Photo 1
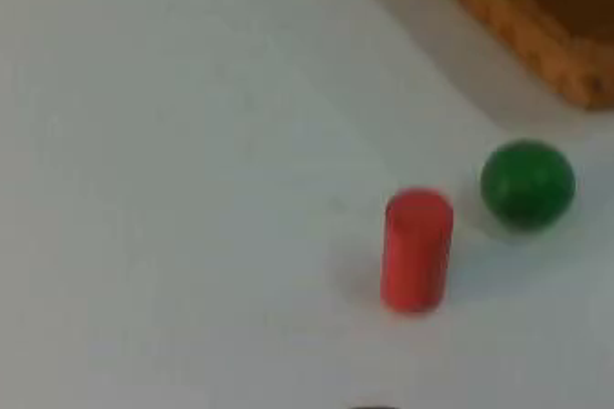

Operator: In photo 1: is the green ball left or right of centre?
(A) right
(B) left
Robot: (A)
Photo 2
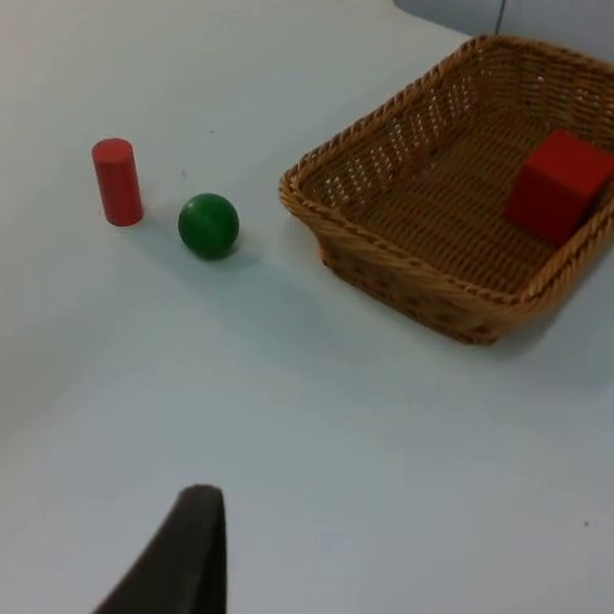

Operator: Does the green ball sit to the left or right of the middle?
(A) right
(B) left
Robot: (B)
